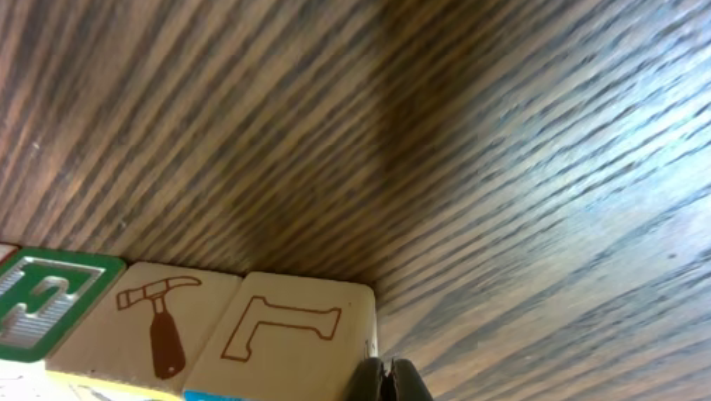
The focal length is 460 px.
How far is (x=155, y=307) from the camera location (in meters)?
0.101

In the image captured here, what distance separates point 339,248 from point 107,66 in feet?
0.175

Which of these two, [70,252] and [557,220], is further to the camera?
[70,252]

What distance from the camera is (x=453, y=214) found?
0.278 ft

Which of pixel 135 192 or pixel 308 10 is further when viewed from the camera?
pixel 135 192

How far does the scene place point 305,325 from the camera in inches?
3.66

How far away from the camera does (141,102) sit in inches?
3.32

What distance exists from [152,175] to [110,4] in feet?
0.107

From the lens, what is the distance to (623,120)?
0.068 meters

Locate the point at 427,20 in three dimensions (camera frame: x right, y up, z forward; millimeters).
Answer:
(11, 26, 66)

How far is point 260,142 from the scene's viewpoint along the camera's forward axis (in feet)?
0.277

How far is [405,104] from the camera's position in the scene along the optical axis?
0.074m

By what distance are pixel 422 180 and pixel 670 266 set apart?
0.050m

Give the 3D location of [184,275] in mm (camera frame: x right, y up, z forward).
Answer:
(-39, -17, 107)

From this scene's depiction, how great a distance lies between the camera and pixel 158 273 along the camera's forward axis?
0.356ft

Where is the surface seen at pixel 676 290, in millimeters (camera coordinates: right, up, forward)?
(63, -18, 84)

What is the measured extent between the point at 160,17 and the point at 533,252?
0.251 feet

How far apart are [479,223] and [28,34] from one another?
0.279ft

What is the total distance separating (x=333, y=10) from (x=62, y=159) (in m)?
0.067

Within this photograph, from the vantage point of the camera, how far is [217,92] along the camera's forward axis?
0.080m

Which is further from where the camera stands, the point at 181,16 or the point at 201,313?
the point at 201,313
